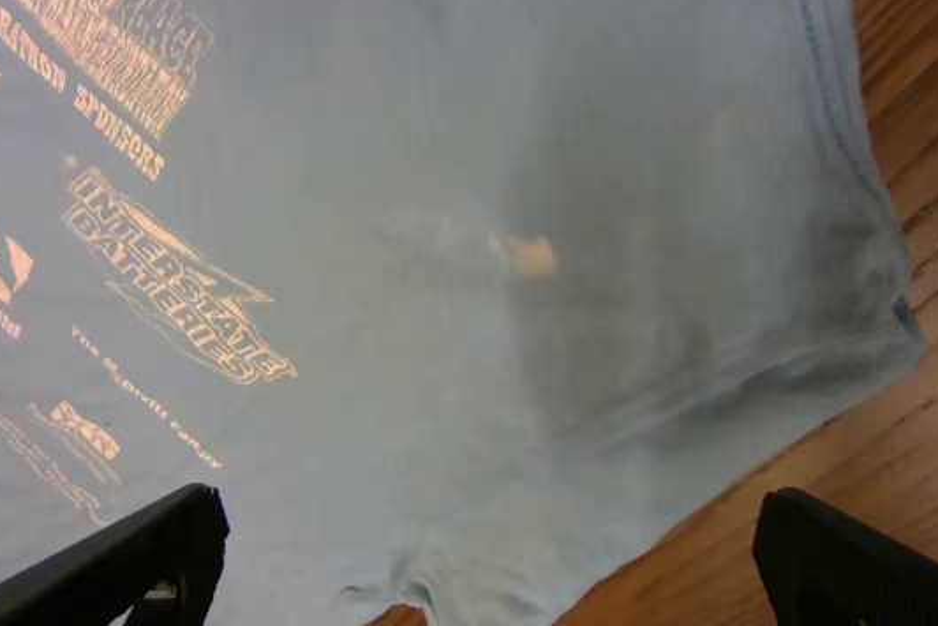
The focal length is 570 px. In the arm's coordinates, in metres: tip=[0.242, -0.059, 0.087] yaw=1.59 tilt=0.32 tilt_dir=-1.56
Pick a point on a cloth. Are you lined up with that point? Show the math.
Cloth: at (422, 263)
Where the gripper would land: (589, 300)
Gap right in the picture ≈ -0.057 m
Gap up in the picture ≈ 0.004 m
Picture right, in the arm's axes = (cos(yaw), sin(yaw)) = (cos(1.59), sin(1.59)) = (-0.019, 1.000)
Picture up, in the arm's axes = (-sin(yaw), cos(yaw)) = (-1.000, -0.019)
Move = gap right × picture right + gap up × picture up = -0.057 × (-0.019, 1.000) + 0.004 × (-1.000, -0.019) = (-0.003, -0.057) m
Goal = tip + move = (0.242, -0.059) + (-0.003, -0.057) = (0.239, -0.116) m
Distance to move = √((-0.003)² + (-0.057)²) = 0.057 m
Lined up (within 0.02 m)? 0.057 ≥ 0.02, so no
